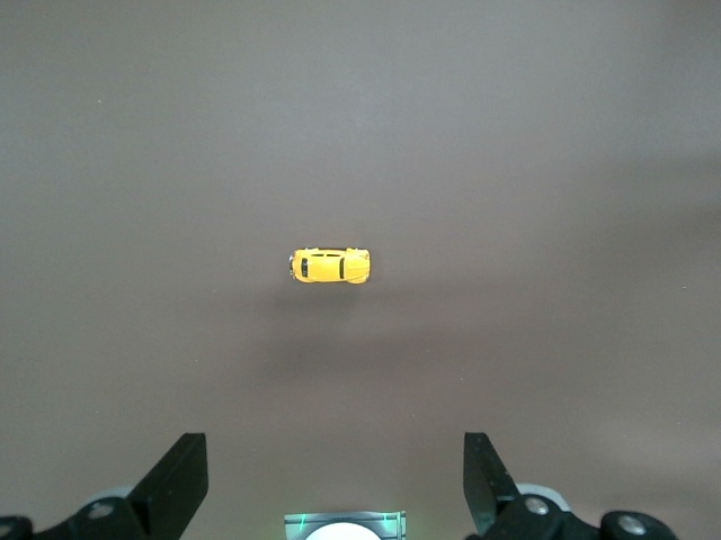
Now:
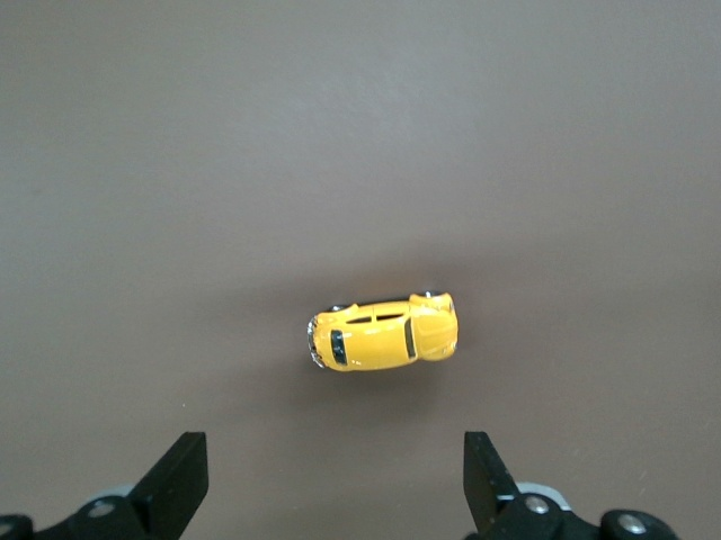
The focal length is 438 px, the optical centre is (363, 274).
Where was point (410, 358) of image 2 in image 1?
[340, 278]
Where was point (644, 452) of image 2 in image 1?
[464, 357]
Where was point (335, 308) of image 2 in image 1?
[306, 248]
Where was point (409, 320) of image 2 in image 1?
[343, 258]
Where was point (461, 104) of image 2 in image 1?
[387, 152]
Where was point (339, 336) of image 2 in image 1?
[306, 262]
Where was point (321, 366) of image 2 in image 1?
[294, 278]
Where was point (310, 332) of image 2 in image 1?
[291, 259]
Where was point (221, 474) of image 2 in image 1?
[228, 333]
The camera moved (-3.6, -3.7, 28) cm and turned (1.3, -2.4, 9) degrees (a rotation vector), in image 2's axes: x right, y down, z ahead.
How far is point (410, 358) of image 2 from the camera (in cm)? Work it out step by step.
In image 1: (340, 278)
Lens distortion: small
Without the rotation = (340, 278) rotated by (-1.3, 2.4, -9) degrees = (360, 290)
Parallax in y = 290 − 358 = -68 px
Pixels from centre = 290 − 274 = 16 px
Depth = (focal length × move down − pixels from centre × move ahead) ÷ parallax = (438 × (-3.7) − 16 × 28) ÷ (-68) = (-1620.6 − 448) ÷ (-68) = -2068.6 ÷ (-68) = 30.4 cm
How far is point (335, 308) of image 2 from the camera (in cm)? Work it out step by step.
In image 1: (306, 248)
Lens distortion: small
Without the rotation = (306, 248) rotated by (-1.3, 2.4, -9) degrees = (322, 266)
Parallax in y = 266 − 308 = -42 px
Pixels from centre = 266 − 274 = -8 px
Depth = (focal length × move down − pixels from centre × move ahead) ÷ parallax = (438 × (-3.7) − (-8) × 28) ÷ (-42) = (-1620.6 − (-224)) ÷ (-42) = -1396.6 ÷ (-42) = 33.3 cm
